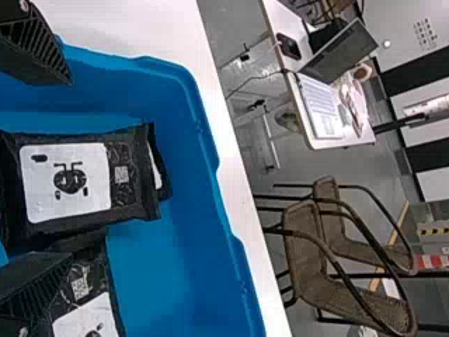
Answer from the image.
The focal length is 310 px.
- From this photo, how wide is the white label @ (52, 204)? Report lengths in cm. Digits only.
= 6.4
